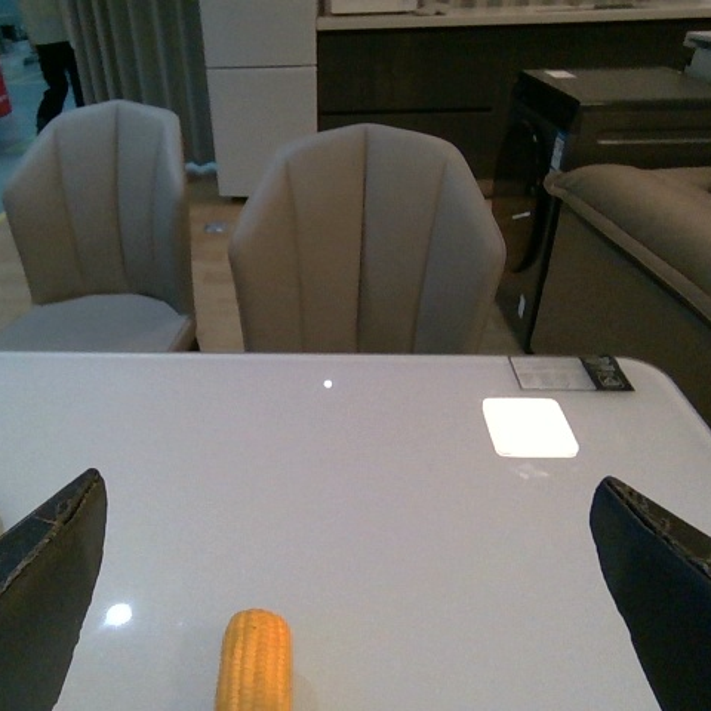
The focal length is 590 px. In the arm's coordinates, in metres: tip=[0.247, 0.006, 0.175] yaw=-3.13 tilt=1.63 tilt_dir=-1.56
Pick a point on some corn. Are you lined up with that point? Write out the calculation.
Corn: at (256, 658)
Spot straight below the gripper: below the image
Error right in the image ≈ -0.044 m
Error up in the image ≈ 0.166 m
Image right, in the arm's axes = (cos(yaw), sin(yaw)) = (cos(-3.13), sin(-3.13)) = (-1.000, -0.012)
Image up, in the arm's axes = (-sin(yaw), cos(yaw)) = (0.012, -1.000)
Move = error right · image right + error up · image up = -0.044 · (-1.000, -0.012) + 0.166 · (0.012, -1.000) = (0.046, -0.165) m
Target = tip + move = (0.247, 0.006) + (0.046, -0.165) = (0.293, -0.159) m
Length of the move = √(0.046² + (-0.165)²) = 0.171 m
Lined up (within 0.02 m)? 0.171 ≥ 0.02, so no
